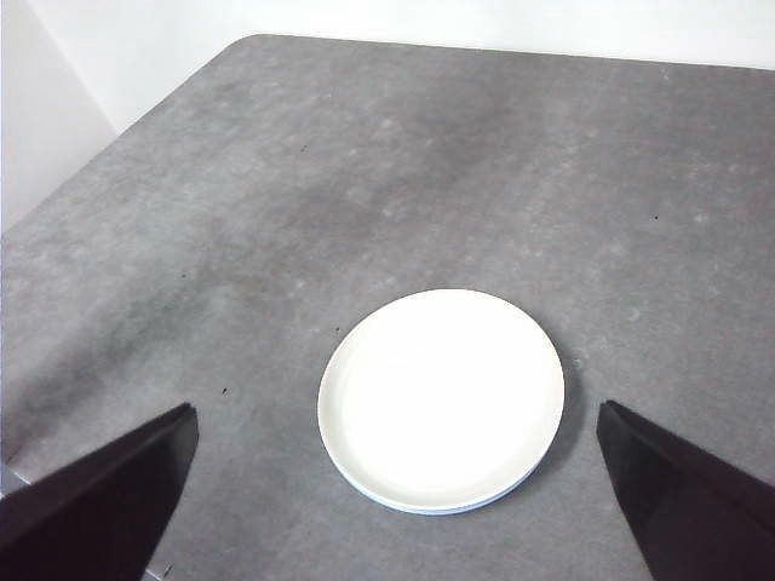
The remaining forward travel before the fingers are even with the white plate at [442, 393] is 304 mm.
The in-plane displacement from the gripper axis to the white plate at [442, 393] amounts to 39 mm right and 185 mm down.
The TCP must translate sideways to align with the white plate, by 39 mm right.
